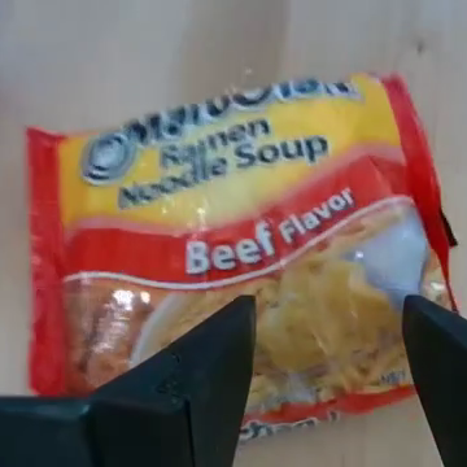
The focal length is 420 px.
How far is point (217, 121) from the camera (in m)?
0.14
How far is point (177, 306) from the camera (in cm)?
12.1
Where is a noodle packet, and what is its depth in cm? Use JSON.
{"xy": [254, 193], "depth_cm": 12.5}
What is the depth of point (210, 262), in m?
0.12
